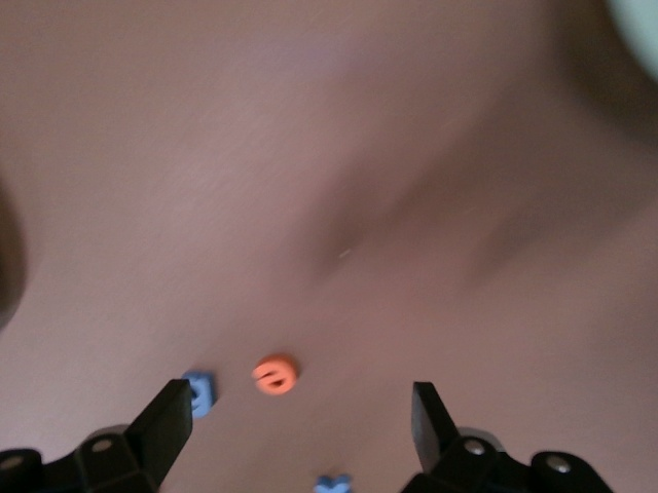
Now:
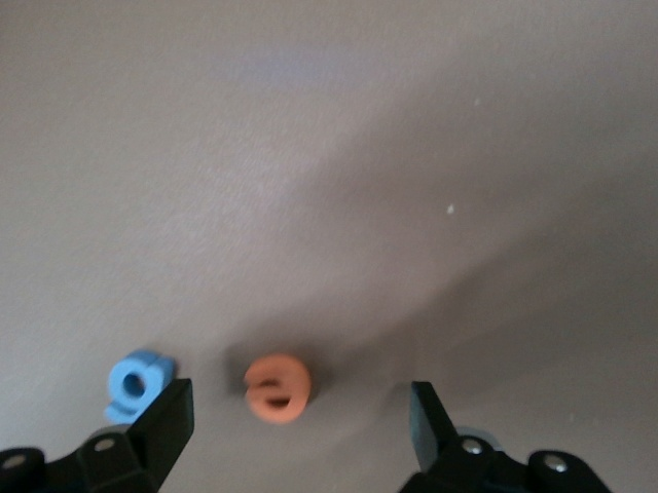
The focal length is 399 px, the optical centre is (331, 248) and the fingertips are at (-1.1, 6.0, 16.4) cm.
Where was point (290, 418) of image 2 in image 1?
[286, 390]
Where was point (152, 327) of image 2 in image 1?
[195, 351]
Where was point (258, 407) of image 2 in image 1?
[265, 387]
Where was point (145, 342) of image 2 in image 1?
[192, 363]
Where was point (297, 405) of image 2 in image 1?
[290, 382]
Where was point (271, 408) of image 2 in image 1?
[274, 386]
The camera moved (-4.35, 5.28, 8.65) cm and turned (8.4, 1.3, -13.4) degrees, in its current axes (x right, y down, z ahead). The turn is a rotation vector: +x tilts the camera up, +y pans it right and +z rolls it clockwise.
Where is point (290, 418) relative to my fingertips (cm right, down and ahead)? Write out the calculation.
Same point in image 1: (286, 390)
Lens distortion: small
With the camera's turn undone = (286, 390) rotated by (-8.4, -1.3, 13.4) degrees = (233, 443)
Disparity in x = 233 - 290 = -57 px
Pixels from centre = 233 - 331 = -98 px
Depth = (focal length * move right - pixels from centre * move ahead) / disparity = (399 * (-4.35) - (-98) * 8.65) / (-57) = (-1735.65 - (-847.7)) / (-57) = -887.95 / (-57) = 15.6 cm
Right of the camera = (x - centre x) * depth / focal length = (290 - 331) * 15.6 / 399 = -1.6 cm
Down from the camera = (y - centre y) * depth / focal length = (418 - 248) * 15.6 / 399 = 6.6 cm
From the fingertips = (right, down, depth) - fingertips = (-1.6, 6.6, 15.6) - (-1.1, 6.0, 16.4) = (-0.5, 0.6, -0.8) cm
Would closing now pinch that exact spot? yes
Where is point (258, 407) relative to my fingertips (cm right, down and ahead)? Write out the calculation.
Same point in image 1: (265, 387)
Lens distortion: small
With the camera's turn undone = (265, 387) rotated by (-8.4, -1.3, 13.4) degrees = (212, 435)
Disparity in x = 212 - 258 = -46 px
Pixels from centre = 212 - 331 = -119 px
Depth = (focal length * move right - pixels from centre * move ahead) / disparity = (399 * (-4.35) - (-119) * 8.65) / (-46) = (-1735.65 - (-1029.35)) / (-46) = -706.3 / (-46) = 15.4 cm
Right of the camera = (x - centre x) * depth / focal length = (258 - 331) * 15.4 / 399 = -2.8 cm
Down from the camera = (y - centre y) * depth / focal length = (407 - 248) * 15.4 / 399 = 6.1 cm
From the fingertips = (right, down, depth) - fingertips = (-2.8, 6.1, 15.4) - (-1.1, 6.0, 16.4) = (-1.7, 0.1, -1.0) cm
Would closing now pinch that exact spot? yes
